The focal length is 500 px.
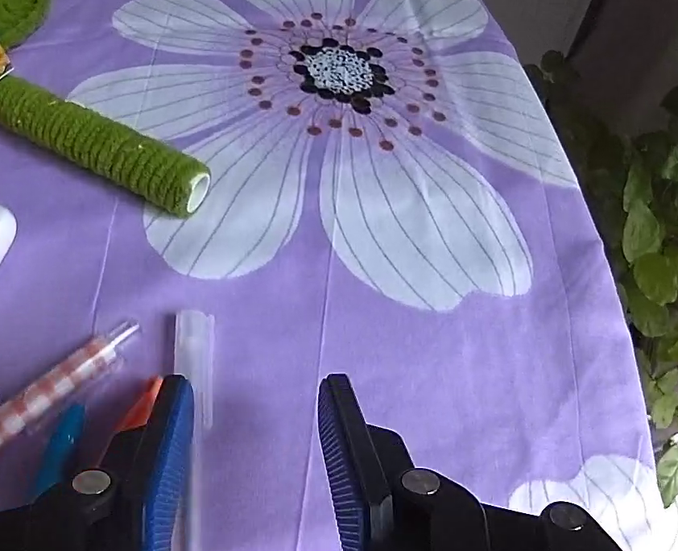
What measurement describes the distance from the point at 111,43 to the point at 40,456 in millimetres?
209

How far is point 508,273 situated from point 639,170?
27.2cm

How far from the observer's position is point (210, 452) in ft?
0.463

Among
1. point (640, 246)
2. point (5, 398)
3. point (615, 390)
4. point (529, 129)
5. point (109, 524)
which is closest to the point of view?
point (109, 524)

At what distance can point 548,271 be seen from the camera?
18.9 cm

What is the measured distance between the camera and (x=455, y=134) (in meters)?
0.218

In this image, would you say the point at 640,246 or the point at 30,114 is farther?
the point at 640,246

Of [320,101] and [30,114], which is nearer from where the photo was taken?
[30,114]

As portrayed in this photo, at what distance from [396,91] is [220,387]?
16.0 cm

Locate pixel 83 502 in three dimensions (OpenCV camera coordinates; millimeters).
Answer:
(-39, 37, 66)

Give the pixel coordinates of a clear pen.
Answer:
(192, 346)

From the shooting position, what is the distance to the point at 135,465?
79 mm

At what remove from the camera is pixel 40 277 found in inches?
6.29

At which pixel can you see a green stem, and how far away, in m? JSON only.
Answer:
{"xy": [101, 145], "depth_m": 0.167}

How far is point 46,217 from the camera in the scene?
0.563 ft

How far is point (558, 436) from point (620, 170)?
13.75 inches

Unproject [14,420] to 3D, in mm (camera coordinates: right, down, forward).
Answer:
(-95, 45, 121)

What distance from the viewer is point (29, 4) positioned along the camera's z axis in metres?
0.222

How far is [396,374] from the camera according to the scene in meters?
0.162
